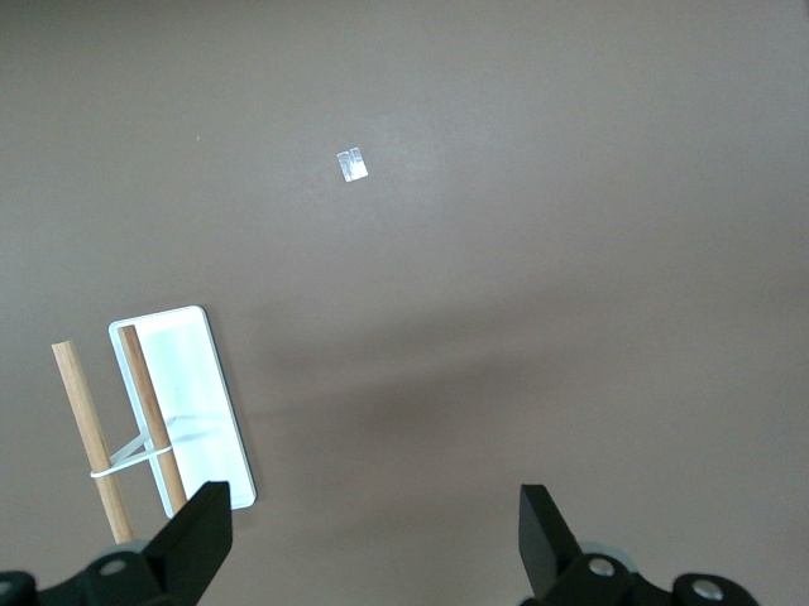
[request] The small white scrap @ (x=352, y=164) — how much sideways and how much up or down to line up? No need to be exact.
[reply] Along its own axes, the gripper should go toward the small white scrap @ (x=352, y=164) by 0.05 meters to the left and 0.18 meters up.
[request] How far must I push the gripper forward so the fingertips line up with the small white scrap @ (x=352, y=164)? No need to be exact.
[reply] In the pointing direction, the distance still to close between the jaws and the small white scrap @ (x=352, y=164) is 0.36 meters.
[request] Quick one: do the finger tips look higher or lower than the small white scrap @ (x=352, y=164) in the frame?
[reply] In the frame, the finger tips appear lower than the small white scrap @ (x=352, y=164).
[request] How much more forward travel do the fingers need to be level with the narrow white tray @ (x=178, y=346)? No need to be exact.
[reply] In the gripper's forward direction, the gap from the tips to the narrow white tray @ (x=178, y=346) measures 0.37 meters.
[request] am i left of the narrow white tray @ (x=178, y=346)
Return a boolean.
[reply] False
